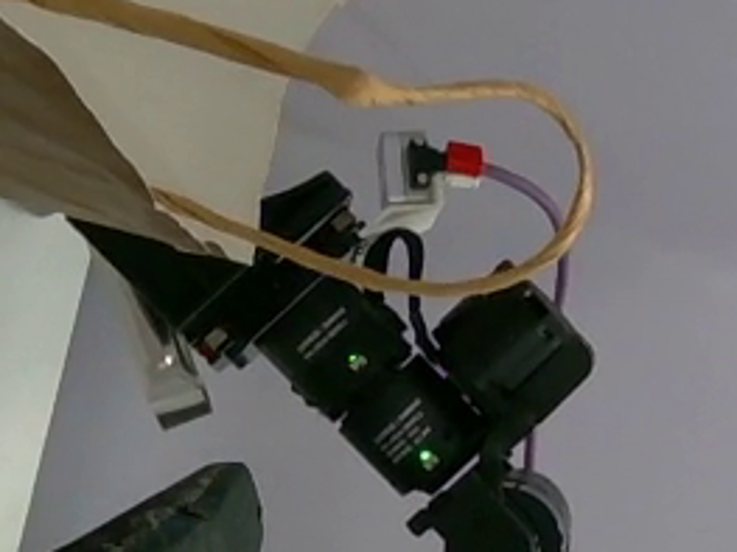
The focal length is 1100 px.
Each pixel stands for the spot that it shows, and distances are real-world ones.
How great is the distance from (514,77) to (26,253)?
1.146 feet

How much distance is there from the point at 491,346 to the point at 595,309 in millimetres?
289

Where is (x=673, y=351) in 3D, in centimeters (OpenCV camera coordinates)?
(22.1, 5.4, 77.5)

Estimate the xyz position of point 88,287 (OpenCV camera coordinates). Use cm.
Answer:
(-20.3, 1.0, 85.4)

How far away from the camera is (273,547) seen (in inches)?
33.35

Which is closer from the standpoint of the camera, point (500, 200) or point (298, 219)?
point (298, 219)

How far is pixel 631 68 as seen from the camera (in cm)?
77.8

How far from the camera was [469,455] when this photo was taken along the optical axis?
0.525 metres

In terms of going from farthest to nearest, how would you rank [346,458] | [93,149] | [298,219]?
[346,458] → [298,219] → [93,149]

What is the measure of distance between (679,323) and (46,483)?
492 millimetres

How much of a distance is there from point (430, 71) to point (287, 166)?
0.413 feet

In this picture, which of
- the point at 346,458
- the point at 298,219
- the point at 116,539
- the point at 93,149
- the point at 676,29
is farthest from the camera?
the point at 346,458

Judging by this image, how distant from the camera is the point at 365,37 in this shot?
2.691 feet

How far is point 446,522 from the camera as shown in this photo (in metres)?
0.511

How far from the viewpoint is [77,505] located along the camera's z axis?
0.870m

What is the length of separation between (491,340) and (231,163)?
0.259m

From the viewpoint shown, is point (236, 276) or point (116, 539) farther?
point (236, 276)

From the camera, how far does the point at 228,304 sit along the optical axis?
0.521 meters

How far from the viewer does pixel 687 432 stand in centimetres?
77.4

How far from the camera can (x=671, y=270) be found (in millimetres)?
775

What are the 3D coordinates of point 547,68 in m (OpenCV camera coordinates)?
(0.130, -0.148, 0.792)

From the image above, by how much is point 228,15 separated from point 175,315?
0.783 ft
